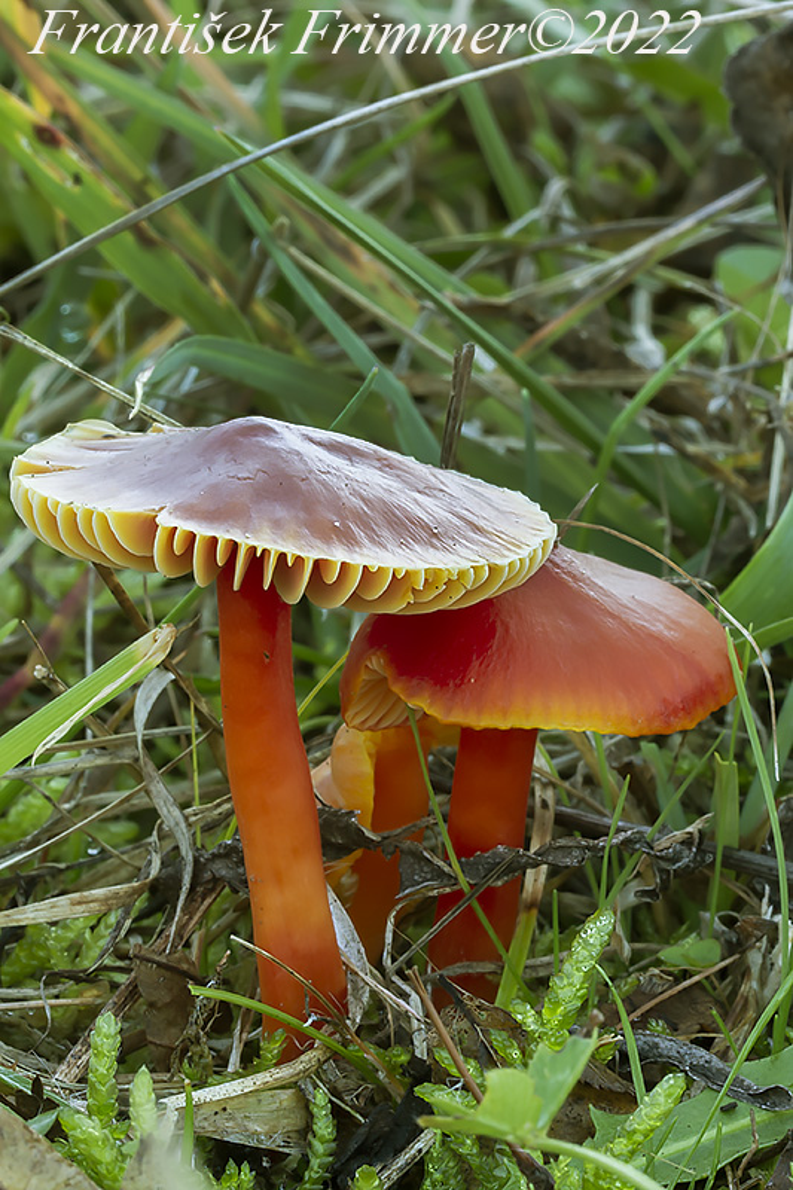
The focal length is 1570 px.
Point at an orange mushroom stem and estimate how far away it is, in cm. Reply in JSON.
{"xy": [275, 796], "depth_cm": 14.2}
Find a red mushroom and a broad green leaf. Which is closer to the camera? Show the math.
Red mushroom: pixel (262, 570), depth ≈ 13.9 cm
Broad green leaf: pixel (519, 1097), depth ≈ 10.8 cm
Depths: 10.8 < 13.9
Answer: broad green leaf
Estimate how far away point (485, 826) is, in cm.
15.9
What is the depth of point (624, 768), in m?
0.181
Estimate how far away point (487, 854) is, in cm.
15.4
